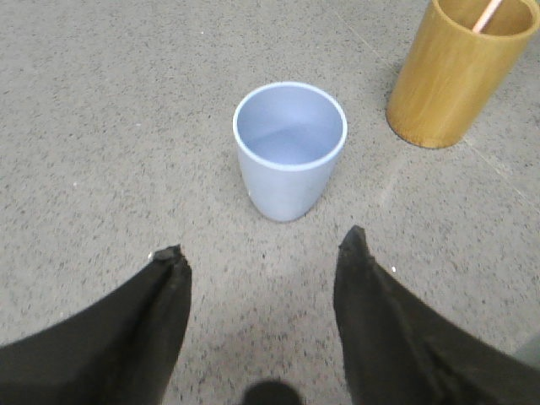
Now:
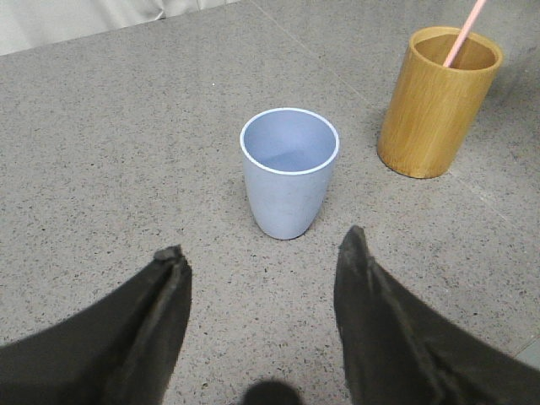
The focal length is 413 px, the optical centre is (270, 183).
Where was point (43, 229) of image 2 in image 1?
[22, 211]
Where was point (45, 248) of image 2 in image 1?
[26, 233]
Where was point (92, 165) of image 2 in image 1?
[70, 136]
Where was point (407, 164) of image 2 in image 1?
[420, 134]
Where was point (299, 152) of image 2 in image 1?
[301, 128]
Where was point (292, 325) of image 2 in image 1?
[292, 316]
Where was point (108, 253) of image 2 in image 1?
[94, 238]
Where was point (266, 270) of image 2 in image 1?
[264, 256]
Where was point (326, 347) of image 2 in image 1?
[328, 339]
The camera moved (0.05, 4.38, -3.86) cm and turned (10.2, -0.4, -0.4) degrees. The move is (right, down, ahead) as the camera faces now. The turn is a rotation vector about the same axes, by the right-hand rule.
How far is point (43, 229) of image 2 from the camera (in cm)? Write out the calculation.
Same point in image 1: (22, 211)
Lens distortion: small
Without the rotation = (22, 211) rotated by (-10.2, 0.4, 0.4) degrees = (19, 284)
Disparity in y = 284 - 229 = 55 px
Pixels from centre = 284 - 183 = 101 px
Depth = (focal length * move down - pixels from centre * move ahead) / disparity = (413 * 4.38 - 101 * (-3.86)) / 55 = (1808.94 - (-389.86)) / 55 = 2198.8 / 55 = 40.0 cm
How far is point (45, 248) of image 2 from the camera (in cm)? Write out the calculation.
Same point in image 1: (26, 233)
Lens distortion: small
Without the rotation = (26, 233) rotated by (-10.2, 0.4, 0.4) degrees = (20, 308)
Disparity in y = 308 - 248 = 60 px
Pixels from centre = 308 - 183 = 125 px
Depth = (focal length * move down - pixels from centre * move ahead) / disparity = (413 * 4.38 - 125 * (-3.86)) / 60 = (1808.94 - (-482.5)) / 60 = 2291.44 / 60 = 38.2 cm
